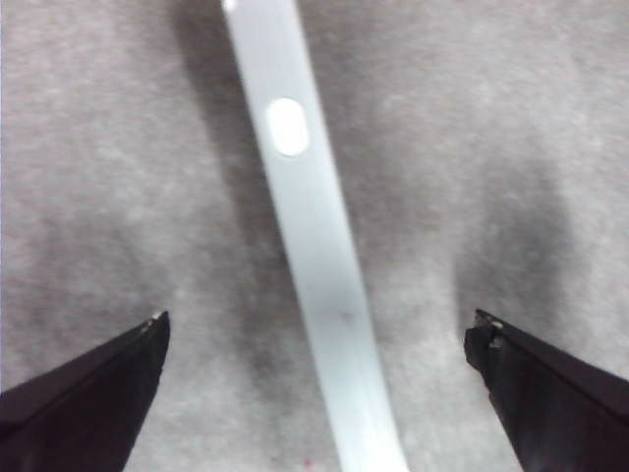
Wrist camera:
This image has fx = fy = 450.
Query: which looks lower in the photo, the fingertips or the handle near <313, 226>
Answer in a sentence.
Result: In the photo, the fingertips appear lower than the handle near <313, 226>.
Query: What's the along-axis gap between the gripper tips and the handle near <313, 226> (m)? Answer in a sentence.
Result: The handle near <313, 226> lies ahead of the gripper tips, along the gripper axis, by 0.006 m.
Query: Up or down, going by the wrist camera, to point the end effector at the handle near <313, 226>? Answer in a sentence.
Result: To point straight at the handle near <313, 226>, the robot's hand shifts in its camera picture up.
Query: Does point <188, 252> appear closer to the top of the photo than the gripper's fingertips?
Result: Yes.
